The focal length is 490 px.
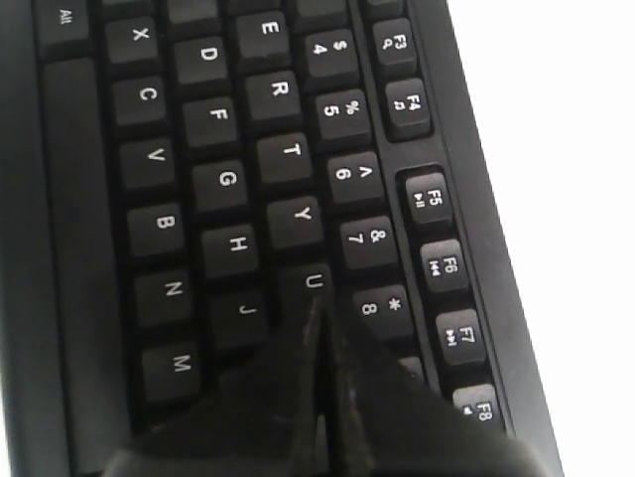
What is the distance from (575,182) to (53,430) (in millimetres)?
165

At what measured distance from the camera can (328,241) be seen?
13.5 cm

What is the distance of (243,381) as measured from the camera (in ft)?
0.251

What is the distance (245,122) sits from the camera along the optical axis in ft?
0.461

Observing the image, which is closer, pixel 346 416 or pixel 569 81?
pixel 346 416

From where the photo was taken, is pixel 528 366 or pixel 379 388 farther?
pixel 528 366

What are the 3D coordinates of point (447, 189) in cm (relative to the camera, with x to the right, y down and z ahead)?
(3.7, -0.8, 13.6)

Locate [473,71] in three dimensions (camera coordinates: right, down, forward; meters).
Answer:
(0.051, -0.049, 0.161)

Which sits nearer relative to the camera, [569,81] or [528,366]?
[528,366]

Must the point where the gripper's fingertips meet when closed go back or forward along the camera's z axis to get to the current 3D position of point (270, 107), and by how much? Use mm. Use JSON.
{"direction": "forward", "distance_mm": 20}

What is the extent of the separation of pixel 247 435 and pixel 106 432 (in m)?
0.086

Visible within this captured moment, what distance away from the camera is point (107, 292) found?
0.432 ft

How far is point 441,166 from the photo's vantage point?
0.460ft

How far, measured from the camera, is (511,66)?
6.36 inches

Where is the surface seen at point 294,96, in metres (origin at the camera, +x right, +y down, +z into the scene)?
(-0.006, -0.035, 0.141)

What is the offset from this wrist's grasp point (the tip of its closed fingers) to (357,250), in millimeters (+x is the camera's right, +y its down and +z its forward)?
(10, -25, 13)

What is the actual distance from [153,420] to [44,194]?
70 millimetres

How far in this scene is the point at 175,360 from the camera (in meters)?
0.128

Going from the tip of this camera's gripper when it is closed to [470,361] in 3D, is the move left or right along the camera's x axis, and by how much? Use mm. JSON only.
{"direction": "right", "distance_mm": 39}

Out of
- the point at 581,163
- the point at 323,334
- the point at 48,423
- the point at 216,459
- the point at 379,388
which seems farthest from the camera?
the point at 581,163

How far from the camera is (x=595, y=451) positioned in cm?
13.9

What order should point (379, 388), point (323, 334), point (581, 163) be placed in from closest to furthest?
point (379, 388)
point (323, 334)
point (581, 163)

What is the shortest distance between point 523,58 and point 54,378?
17.0 cm

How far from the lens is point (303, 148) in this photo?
13.8 centimetres

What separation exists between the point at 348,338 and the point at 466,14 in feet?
0.406

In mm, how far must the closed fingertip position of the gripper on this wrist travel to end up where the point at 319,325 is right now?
24

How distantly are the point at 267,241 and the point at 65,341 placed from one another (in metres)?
0.059
